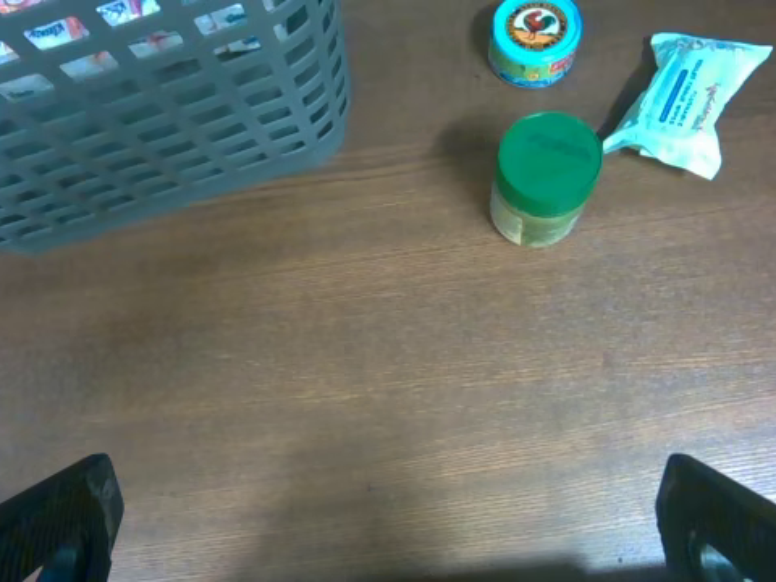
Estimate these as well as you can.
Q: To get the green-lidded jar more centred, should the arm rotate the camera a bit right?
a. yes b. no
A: a
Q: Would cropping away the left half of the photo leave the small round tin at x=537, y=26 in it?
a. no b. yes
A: b
